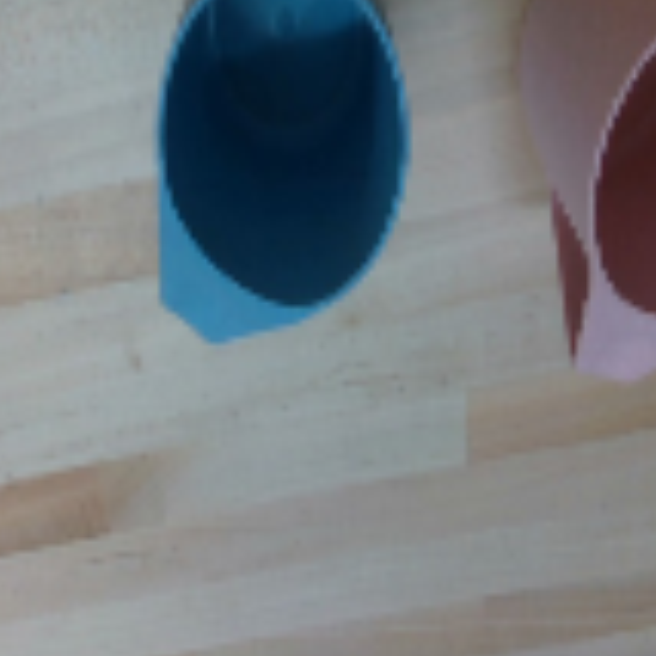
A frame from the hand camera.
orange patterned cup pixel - not visible
